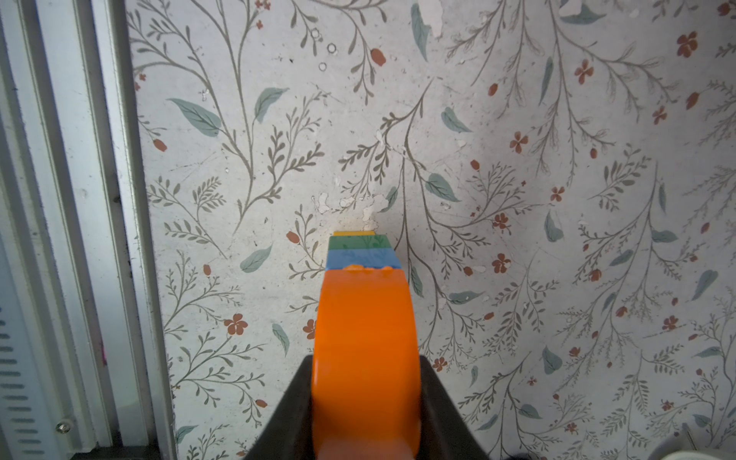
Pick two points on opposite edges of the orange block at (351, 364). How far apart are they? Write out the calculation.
Physical size ≈ 3.3 cm
Opposite edges: (312, 364), (419, 364)
Size in the image = 419 − 312 = 107 px
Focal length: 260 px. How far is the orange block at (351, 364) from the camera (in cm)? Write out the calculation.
Depth = focal length × physical size / size in the image = 260 × 3.3 / 107 = 8.0 cm
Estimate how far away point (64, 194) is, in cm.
17.6
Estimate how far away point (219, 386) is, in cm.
22.8
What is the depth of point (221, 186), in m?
0.185
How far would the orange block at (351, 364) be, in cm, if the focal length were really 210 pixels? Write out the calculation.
Depth = focal length × physical size / size in the image = 210 × 3.3 / 107 = 6.5 cm
